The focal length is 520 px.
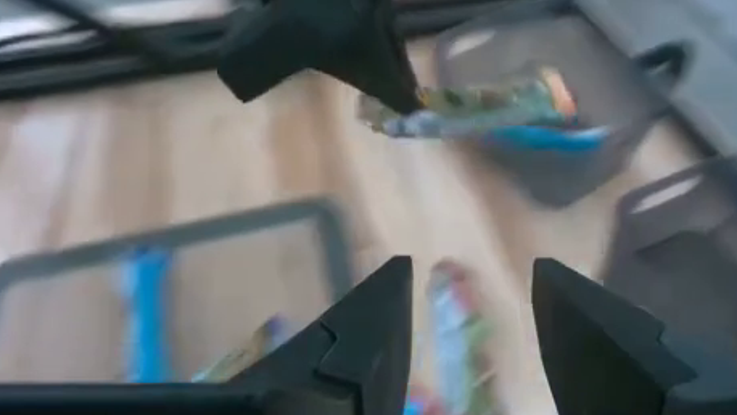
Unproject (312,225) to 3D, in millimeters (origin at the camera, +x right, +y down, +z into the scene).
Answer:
(-46, 16, 463)

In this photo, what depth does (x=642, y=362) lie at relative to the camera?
0.06 meters

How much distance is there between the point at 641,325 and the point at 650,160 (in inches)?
18.81

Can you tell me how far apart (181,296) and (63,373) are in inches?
3.51

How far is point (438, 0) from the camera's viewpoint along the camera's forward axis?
2.178 feet

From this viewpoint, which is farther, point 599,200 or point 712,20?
point 712,20

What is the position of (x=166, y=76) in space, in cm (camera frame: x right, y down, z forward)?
(-22.7, -15.0, 61.6)

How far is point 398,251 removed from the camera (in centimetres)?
43.8

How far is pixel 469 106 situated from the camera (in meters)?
0.33

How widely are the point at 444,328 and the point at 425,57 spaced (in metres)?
0.36

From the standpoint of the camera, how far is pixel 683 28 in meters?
2.15

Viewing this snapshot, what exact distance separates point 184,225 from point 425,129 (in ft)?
0.83

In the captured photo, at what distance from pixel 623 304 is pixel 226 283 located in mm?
388

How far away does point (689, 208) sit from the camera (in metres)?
0.41

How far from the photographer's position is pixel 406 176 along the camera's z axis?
0.49 meters

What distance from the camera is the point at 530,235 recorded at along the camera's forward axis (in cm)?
43.8

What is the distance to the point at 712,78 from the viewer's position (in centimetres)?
192.0

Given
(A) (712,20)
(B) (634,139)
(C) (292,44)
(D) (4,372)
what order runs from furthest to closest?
(A) (712,20), (B) (634,139), (D) (4,372), (C) (292,44)

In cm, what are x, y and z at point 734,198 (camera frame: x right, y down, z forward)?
(29.2, -0.7, 38.6)

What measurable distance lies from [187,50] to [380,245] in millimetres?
343

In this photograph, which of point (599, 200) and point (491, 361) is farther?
point (599, 200)

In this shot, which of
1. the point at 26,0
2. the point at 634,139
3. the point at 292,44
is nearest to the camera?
the point at 292,44

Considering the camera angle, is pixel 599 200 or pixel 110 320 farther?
pixel 599 200
